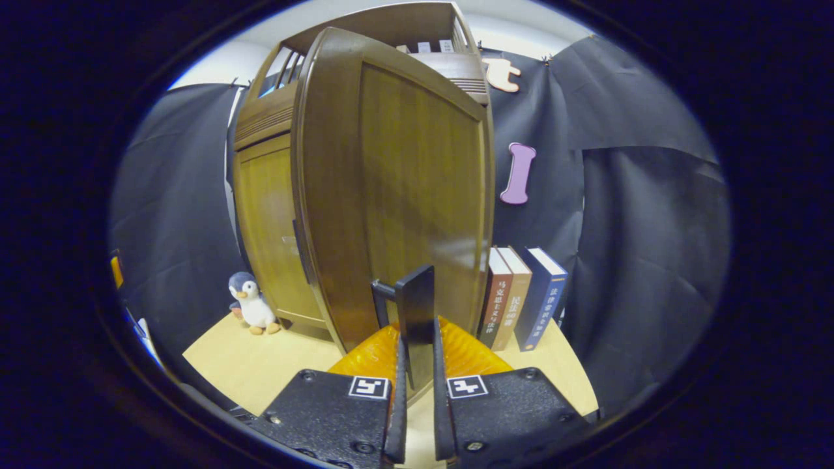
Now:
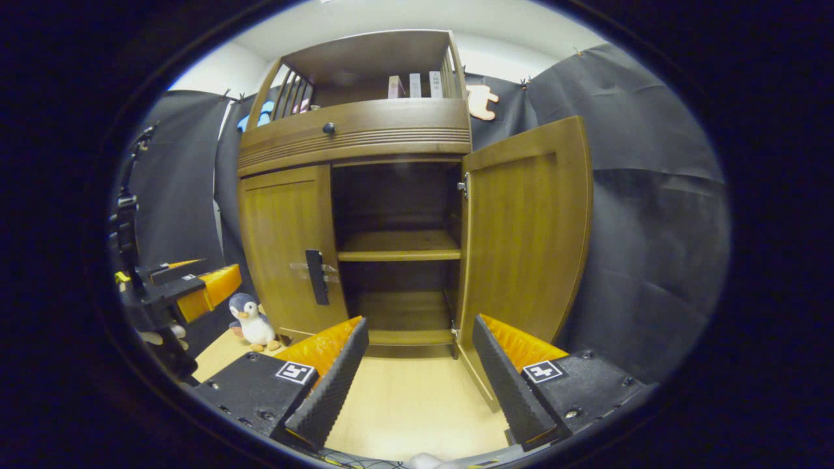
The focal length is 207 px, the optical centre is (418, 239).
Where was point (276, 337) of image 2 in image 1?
[276, 320]
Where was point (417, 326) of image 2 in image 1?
hidden
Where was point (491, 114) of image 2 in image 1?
[514, 87]
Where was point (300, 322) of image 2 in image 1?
[296, 303]
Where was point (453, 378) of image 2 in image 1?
hidden
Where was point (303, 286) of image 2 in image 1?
[295, 261]
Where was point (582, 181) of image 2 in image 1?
moved
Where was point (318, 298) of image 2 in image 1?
[308, 276]
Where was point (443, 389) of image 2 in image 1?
hidden
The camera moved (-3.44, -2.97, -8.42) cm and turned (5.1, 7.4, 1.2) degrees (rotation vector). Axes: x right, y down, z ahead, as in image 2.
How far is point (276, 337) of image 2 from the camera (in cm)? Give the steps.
Match in image 1: (276, 320)
Lens distortion: too large to triangulate
Depth: about 51.1 cm
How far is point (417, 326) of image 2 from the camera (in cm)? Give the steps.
Match in image 1: hidden, so can't triangulate
Depth: about 55.1 cm
